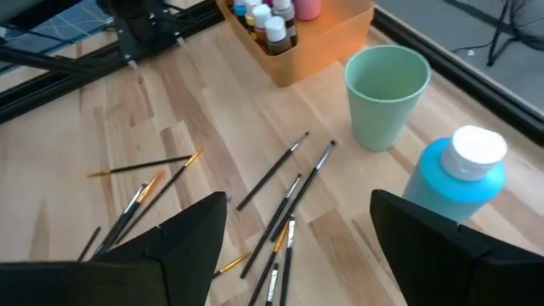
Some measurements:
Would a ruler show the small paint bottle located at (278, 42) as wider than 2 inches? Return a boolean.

false

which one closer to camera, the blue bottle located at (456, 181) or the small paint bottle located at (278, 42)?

blue bottle

